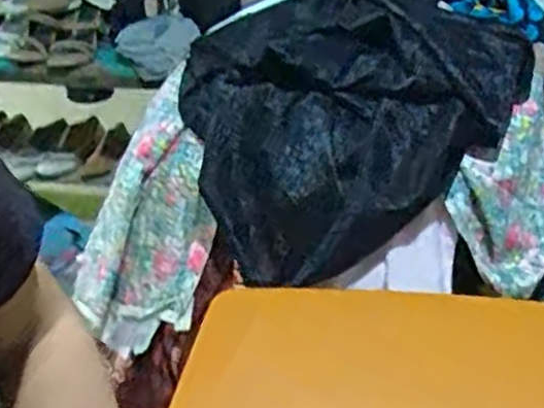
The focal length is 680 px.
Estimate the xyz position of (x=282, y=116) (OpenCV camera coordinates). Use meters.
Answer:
(0.015, -0.115, 0.903)

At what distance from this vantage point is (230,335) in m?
0.692

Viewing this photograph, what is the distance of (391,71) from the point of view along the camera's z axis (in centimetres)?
88.6

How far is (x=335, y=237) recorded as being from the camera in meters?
0.887

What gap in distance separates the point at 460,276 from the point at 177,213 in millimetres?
415

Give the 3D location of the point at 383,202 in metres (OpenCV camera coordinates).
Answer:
(0.142, -0.002, 0.855)

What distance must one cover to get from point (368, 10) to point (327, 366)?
494mm

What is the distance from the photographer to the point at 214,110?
0.945 m

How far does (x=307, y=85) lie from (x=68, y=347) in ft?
1.938

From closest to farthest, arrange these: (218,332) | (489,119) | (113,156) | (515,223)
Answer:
1. (218,332)
2. (489,119)
3. (515,223)
4. (113,156)

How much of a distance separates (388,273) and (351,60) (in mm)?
301

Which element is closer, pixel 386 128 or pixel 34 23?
pixel 386 128

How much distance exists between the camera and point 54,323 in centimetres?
37.8

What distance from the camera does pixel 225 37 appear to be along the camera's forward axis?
1008mm

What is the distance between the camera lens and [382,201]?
85.5 centimetres

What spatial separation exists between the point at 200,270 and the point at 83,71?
66.7 centimetres

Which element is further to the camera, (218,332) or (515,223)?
(515,223)

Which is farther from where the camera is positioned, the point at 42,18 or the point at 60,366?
the point at 42,18

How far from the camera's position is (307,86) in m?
0.902

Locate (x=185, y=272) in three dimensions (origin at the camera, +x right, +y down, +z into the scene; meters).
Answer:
(-0.122, 0.098, 0.992)

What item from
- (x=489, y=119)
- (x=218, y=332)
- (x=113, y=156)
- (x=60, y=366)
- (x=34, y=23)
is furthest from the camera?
(x=113, y=156)

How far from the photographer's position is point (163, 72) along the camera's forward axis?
1407 millimetres

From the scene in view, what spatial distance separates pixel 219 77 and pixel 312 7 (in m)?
0.176
